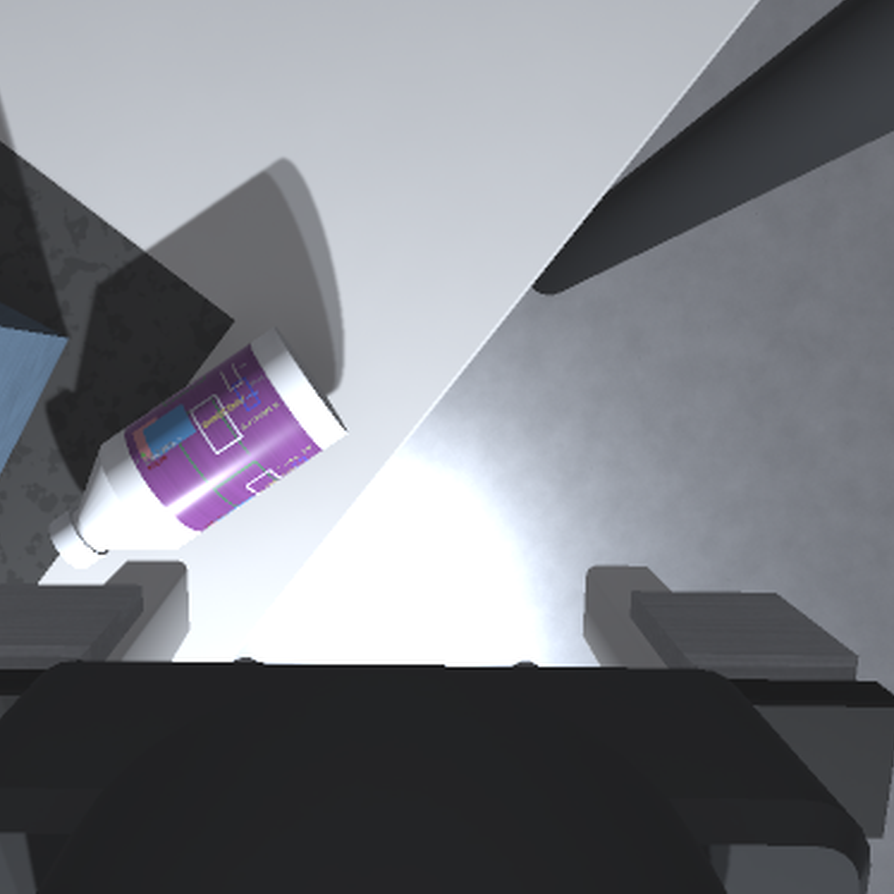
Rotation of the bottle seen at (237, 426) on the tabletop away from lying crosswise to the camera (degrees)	34
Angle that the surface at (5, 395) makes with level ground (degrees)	90
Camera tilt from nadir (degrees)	8
